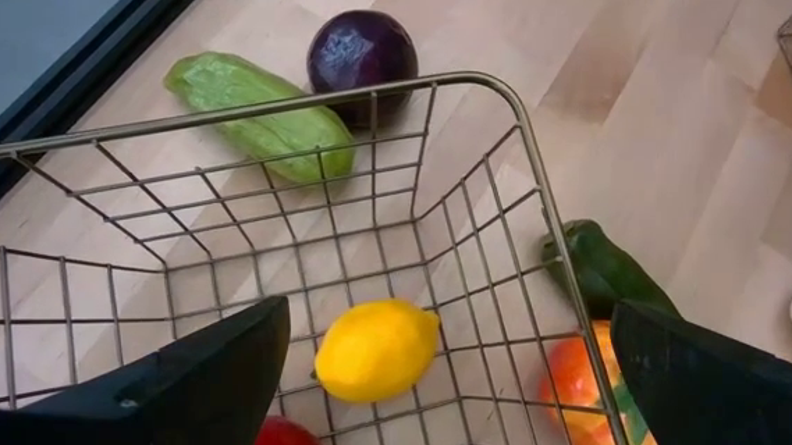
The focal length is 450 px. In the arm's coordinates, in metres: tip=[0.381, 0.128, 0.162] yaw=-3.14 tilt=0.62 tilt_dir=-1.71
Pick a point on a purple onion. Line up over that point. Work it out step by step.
Purple onion: at (362, 53)
Spot straight below the gripper: (409, 340)
Error right in the picture ~ -0.030 m
Error up in the picture ~ 0.170 m
Picture right, in the arm's axes = (cos(yaw), sin(yaw)) = (cos(-3.14), sin(-3.14)) = (-1.000, -0.002)
Picture up, in the arm's axes = (-sin(yaw), cos(yaw)) = (0.002, -1.000)
Move = error right * picture right + error up * picture up = -0.030 * (-1.000, -0.002) + 0.170 * (0.002, -1.000) = (0.030, -0.170) m
Goal = tip + move = (0.381, 0.128) + (0.030, -0.170) = (0.411, -0.042) m
Length of the move = sqrt(0.030**2 + (-0.170)**2) = 0.173 m
Lined up to begin with (within 0.02 m)? 0.173 >= 0.02, so no
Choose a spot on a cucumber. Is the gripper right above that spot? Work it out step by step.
Cucumber: at (254, 134)
Spot straight below the gripper: (409, 340)
Error right in the picture ~ -0.093 m
Error up in the picture ~ 0.120 m
Picture right, in the arm's axes = (cos(yaw), sin(yaw)) = (cos(-3.14), sin(-3.14)) = (-1.000, -0.002)
Picture up, in the arm's axes = (-sin(yaw), cos(yaw)) = (0.002, -1.000)
Move = error right * picture right + error up * picture up = -0.093 * (-1.000, -0.002) + 0.120 * (0.002, -1.000) = (0.093, -0.120) m
Goal = tip + move = (0.381, 0.128) + (0.093, -0.120) = (0.474, 0.008) m
Length of the move = sqrt(0.093**2 + (-0.120)**2) = 0.152 m
Lined up (within 0.02 m)? 0.152 >= 0.02, so no
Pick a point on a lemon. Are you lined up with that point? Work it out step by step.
Lemon: at (376, 348)
Spot straight below the gripper: (409, 340)
Error right in the picture ~ -0.017 m
Error up in the picture ~ -0.005 m
Picture right, in the arm's axes = (cos(yaw), sin(yaw)) = (cos(-3.14), sin(-3.14)) = (-1.000, -0.002)
Picture up, in the arm's axes = (-sin(yaw), cos(yaw)) = (0.002, -1.000)
Move = error right * picture right + error up * picture up = -0.017 * (-1.000, -0.002) + (-0.005) * (0.002, -1.000) = (0.017, 0.005) m
Goal = tip + move = (0.381, 0.128) + (0.017, 0.005) = (0.398, 0.133) m
Length of the move = sqrt(0.017**2 + 0.005**2) = 0.018 m
Lined up (within 0.02 m)? 0.018 < 0.02, so yes
